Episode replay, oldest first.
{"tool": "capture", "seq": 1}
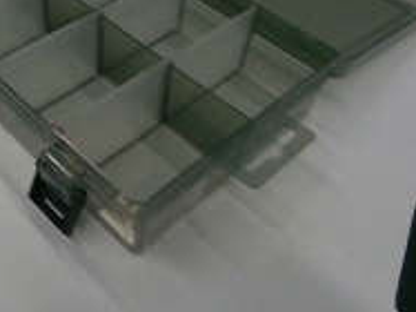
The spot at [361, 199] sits 24.0 centimetres from the camera.
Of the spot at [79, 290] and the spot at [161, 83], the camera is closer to the spot at [79, 290].
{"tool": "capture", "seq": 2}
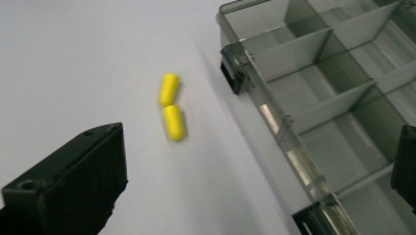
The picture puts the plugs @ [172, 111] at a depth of 19.5 centimetres.
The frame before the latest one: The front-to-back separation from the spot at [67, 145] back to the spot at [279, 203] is 5.0 centimetres.
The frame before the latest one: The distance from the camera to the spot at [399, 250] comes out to 22.5 centimetres.
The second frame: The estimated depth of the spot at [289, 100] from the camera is 20.5 centimetres.
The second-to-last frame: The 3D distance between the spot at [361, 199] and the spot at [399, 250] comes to 2.8 centimetres.
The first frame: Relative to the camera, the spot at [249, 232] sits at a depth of 21.8 centimetres.
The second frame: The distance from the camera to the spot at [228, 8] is 19.4 centimetres.
